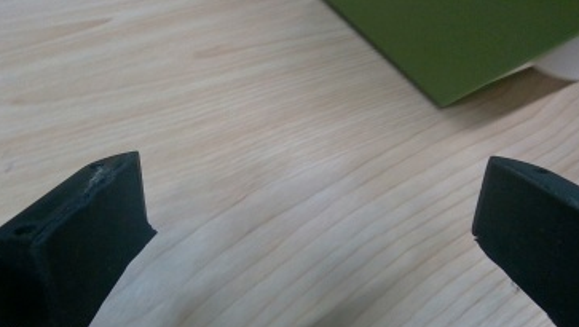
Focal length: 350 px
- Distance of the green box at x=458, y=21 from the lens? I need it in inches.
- Somewhere near 5.9 inches.
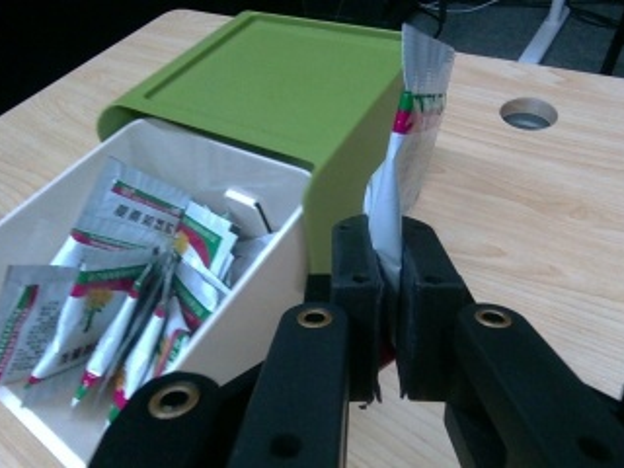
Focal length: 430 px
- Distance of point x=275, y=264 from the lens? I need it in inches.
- Somewhere near 7.0 inches.
